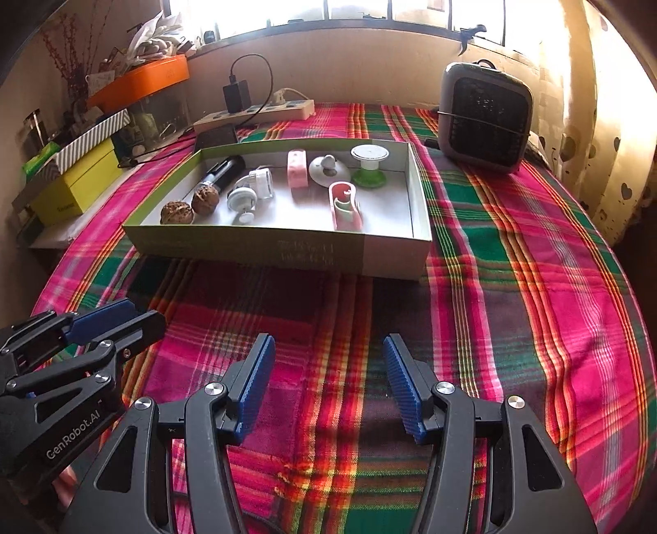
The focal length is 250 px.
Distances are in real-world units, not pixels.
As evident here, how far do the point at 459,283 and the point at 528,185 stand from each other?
0.796ft

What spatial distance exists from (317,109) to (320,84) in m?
0.104

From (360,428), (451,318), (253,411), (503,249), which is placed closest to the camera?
(253,411)

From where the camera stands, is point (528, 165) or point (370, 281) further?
point (528, 165)

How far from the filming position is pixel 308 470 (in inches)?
3.61

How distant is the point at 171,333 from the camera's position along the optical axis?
0.464 feet

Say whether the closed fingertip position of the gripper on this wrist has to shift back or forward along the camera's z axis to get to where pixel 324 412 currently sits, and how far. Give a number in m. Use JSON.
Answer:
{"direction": "back", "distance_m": 0.019}

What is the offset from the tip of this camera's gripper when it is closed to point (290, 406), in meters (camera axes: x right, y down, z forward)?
(-0.019, 0.028, -0.016)

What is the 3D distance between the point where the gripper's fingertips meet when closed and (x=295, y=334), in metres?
0.021

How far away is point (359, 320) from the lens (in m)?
0.142

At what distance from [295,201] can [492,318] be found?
0.598 ft

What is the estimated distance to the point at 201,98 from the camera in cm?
48.9

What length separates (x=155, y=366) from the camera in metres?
0.127

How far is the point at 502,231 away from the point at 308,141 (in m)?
0.207

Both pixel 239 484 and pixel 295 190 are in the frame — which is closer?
pixel 239 484

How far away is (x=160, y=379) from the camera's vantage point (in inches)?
4.76

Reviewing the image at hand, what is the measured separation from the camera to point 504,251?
16.9 cm

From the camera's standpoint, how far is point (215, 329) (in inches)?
5.63

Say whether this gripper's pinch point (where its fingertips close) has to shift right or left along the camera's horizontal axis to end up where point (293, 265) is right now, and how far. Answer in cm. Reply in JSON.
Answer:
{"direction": "left", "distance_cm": 2.2}

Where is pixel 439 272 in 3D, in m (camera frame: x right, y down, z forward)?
(0.076, -0.002, 0.158)

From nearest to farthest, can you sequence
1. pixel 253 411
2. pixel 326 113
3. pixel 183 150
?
pixel 253 411 < pixel 183 150 < pixel 326 113

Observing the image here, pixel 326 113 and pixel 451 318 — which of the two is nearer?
pixel 451 318

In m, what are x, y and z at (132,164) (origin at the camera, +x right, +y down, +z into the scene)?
(-0.416, -0.240, 0.384)

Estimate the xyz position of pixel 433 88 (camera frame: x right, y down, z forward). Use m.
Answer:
(0.247, -0.431, 0.427)

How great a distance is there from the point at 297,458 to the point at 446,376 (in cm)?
8.6

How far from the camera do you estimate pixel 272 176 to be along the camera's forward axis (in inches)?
9.82

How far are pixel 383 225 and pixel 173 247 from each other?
167 millimetres
